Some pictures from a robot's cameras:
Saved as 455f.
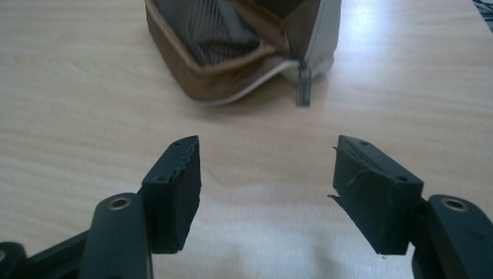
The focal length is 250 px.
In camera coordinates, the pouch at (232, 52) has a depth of 17 centimeters.
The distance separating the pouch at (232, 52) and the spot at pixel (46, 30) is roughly 34 centimeters.
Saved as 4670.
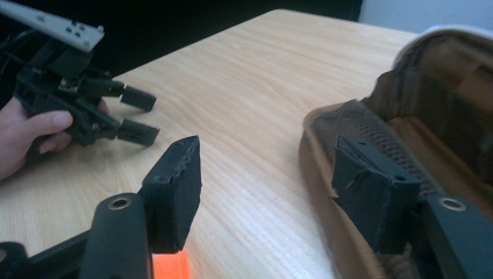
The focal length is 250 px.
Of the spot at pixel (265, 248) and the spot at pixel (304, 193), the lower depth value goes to the spot at pixel (265, 248).
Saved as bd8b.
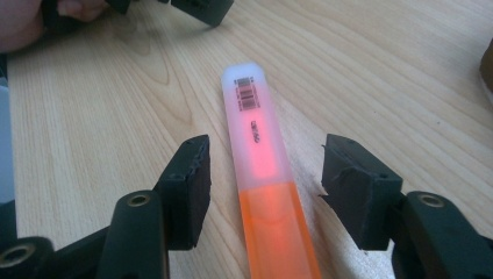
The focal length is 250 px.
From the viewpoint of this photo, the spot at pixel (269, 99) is 14 centimeters away.
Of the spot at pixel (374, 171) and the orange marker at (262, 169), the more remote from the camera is the orange marker at (262, 169).
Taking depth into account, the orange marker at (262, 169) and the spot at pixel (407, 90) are 10 centimeters apart.
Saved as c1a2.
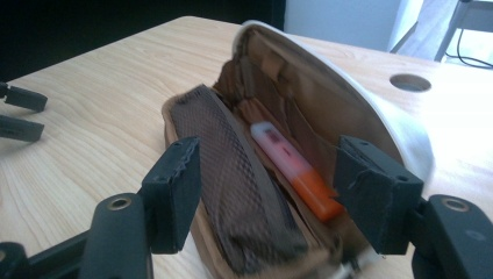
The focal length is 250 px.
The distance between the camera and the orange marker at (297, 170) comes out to 22 centimeters.
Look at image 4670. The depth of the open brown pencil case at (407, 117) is 23 centimeters.
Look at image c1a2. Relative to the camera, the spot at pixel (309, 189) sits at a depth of 20 centimeters.
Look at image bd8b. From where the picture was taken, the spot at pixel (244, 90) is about 14 centimeters away.
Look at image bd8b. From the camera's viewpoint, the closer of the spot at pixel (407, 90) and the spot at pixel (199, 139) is the spot at pixel (199, 139).
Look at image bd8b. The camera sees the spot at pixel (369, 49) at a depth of 16 centimeters.
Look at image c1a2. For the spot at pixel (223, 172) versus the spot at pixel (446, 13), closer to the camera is the spot at pixel (223, 172).
